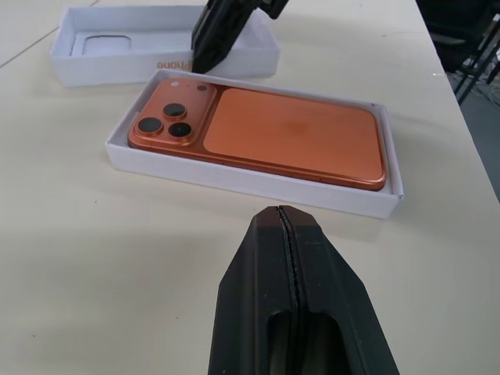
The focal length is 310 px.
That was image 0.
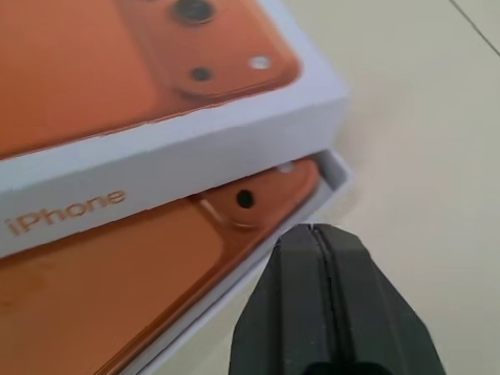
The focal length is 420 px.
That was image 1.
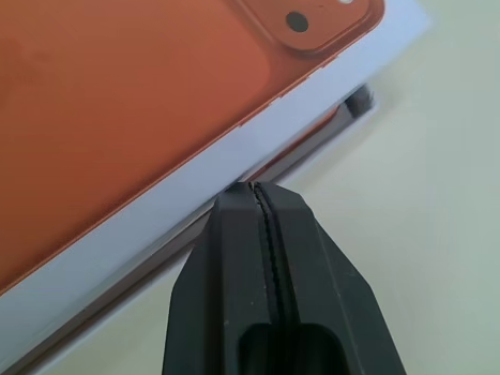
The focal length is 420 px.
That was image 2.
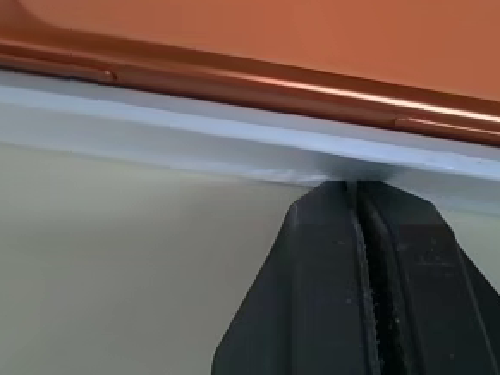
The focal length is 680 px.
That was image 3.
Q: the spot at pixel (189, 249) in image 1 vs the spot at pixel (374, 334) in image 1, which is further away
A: The spot at pixel (189, 249) in image 1 is the farther one.
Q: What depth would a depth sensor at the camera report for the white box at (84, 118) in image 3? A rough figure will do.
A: About 88 mm.
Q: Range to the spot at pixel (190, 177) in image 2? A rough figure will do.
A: The camera is 94 mm from the spot at pixel (190, 177) in image 2.
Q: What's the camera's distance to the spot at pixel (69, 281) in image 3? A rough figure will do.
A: It's roughly 95 mm from the lens.
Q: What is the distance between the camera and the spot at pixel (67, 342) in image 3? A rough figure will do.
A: The camera is 95 mm from the spot at pixel (67, 342) in image 3.
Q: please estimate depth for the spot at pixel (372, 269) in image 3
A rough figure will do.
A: Roughly 73 mm.
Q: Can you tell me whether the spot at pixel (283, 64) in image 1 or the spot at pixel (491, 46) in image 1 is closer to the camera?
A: That would be the spot at pixel (283, 64) in image 1.
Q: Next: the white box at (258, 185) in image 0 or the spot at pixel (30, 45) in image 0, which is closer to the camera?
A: I'd say the white box at (258, 185) in image 0.
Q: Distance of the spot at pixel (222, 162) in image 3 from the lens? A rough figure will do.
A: I'd estimate 95 mm.
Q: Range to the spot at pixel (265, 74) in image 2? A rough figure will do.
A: Estimated at 107 mm.
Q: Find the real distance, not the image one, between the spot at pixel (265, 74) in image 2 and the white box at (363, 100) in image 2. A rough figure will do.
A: I get 44 mm.
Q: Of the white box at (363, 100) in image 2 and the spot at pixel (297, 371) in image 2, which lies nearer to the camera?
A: The spot at pixel (297, 371) in image 2, it seems.
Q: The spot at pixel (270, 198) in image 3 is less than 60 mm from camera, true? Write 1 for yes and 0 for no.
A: 0
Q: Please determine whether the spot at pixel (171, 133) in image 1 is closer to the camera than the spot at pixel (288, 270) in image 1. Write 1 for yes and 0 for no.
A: 0
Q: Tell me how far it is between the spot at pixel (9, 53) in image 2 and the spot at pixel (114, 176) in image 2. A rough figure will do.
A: About 37 mm, straight-line.
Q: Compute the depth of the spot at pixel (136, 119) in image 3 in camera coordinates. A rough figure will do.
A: 86 mm from the camera.
